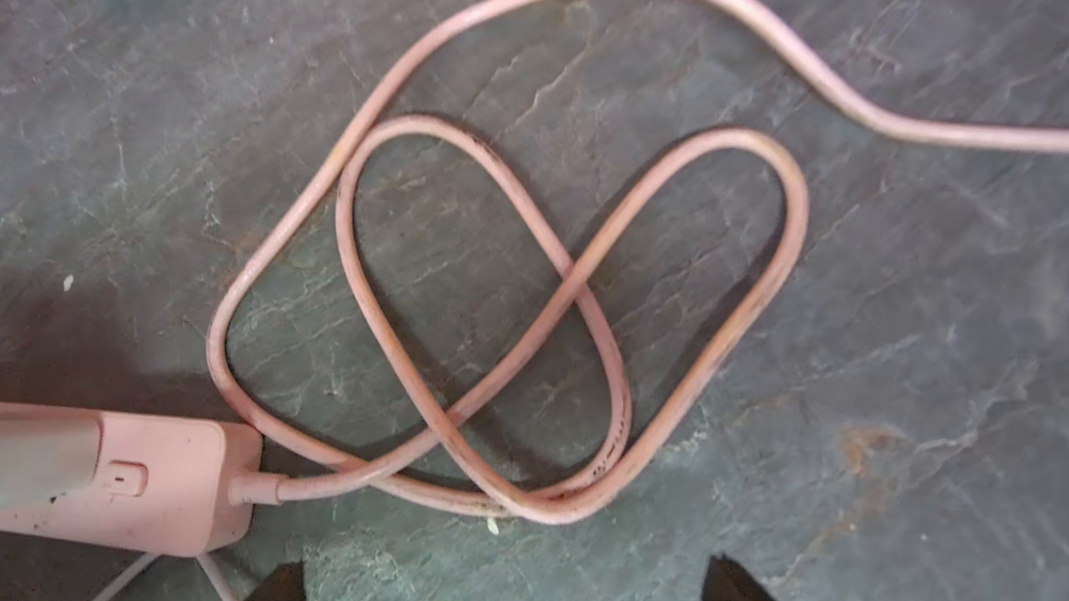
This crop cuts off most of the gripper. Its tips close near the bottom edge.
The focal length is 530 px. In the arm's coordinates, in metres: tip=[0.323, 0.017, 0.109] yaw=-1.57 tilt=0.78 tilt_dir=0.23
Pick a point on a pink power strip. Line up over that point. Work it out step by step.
Pink power strip: at (155, 504)
Where the gripper would land: (560, 532)
Gap right in the picture ≈ -0.143 m
Gap up in the picture ≈ 0.008 m
Picture right, in the arm's axes = (cos(yaw), sin(yaw)) = (cos(-1.57), sin(-1.57)) = (0.001, -1.000)
Picture up, in the arm's axes = (-sin(yaw), cos(yaw)) = (1.000, 0.001)
Move = gap right · picture right + gap up · picture up = -0.143 · (0.001, -1.000) + 0.008 · (1.000, 0.001) = (0.008, 0.143) m
Target = tip + move = (0.323, 0.017) + (0.008, 0.143) = (0.331, 0.160) m
Length of the move = √(0.008² + 0.143²) = 0.143 m
Already lined up (within 0.02 m)? 0.143 ≥ 0.02, so no
